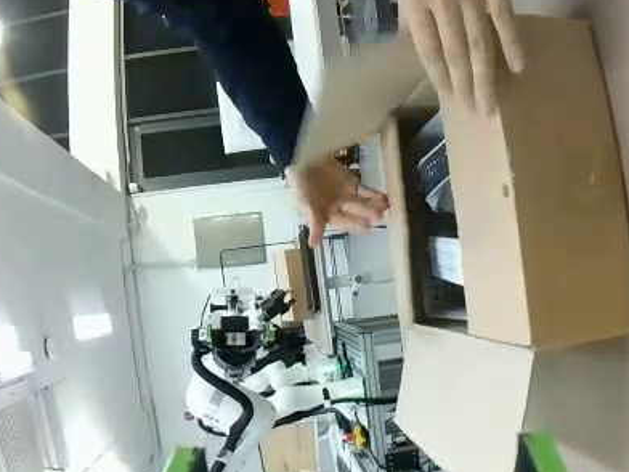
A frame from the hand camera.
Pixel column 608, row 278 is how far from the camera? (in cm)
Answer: Approx. 40.9 cm.
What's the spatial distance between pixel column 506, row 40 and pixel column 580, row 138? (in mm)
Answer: Approx. 96 mm.
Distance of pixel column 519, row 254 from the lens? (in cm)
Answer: Approx. 40.3 cm.
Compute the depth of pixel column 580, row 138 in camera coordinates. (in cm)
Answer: Approx. 41.7 cm.
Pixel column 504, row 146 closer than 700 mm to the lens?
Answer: Yes.
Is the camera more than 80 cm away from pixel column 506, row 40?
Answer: No.
